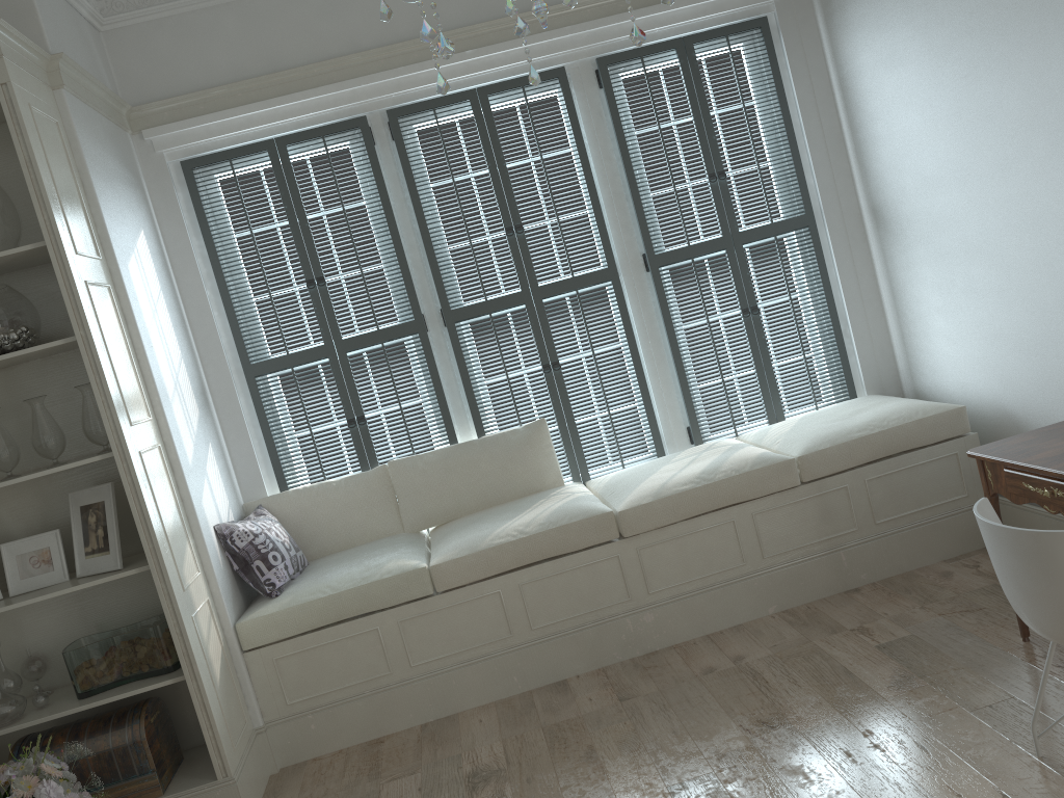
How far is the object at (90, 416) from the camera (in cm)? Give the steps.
Edge pixels: (84, 383), (105, 450)
True size ≈ 25.0 cm
Apparent size = √((105 − 84)² + (450 − 383)²) = 70 px
Focal length ≈ 920 px
Distance = focal length × true size / apparent size = 920 × 25.0 / 70 = 328.6 cm
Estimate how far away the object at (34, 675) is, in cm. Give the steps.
Edge pixels: (31, 653), (40, 706)
True size ≈ 20.0 cm
Apparent size = √((40 − 31)² + (706 − 653)²) = 54 px
Distance = focal length × true size / apparent size = 920 × 20.0 / 54 = 340.7 cm
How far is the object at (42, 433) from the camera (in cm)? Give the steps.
Edge pixels: (38, 396), (54, 464)
True size ≈ 24.8 cm
Apparent size = √((54 − 38)² + (464 − 396)²) = 70 px
Distance = focal length × true size / apparent size = 920 × 24.8 / 70 = 325.9 cm
